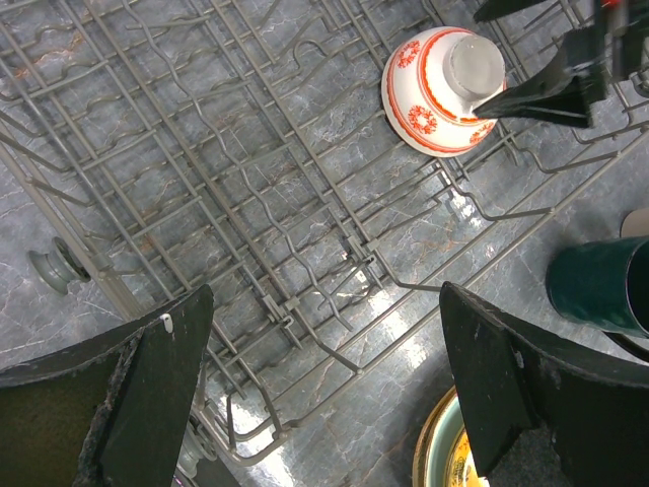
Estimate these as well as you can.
The Euclidean distance from the surface at <264, 294> to the surface at <153, 354> measures 0.214 m.
The photo places the surface at <72, 146> at a depth of 0.286 m.
The photo places the surface at <103, 18> at a depth of 0.299 m.
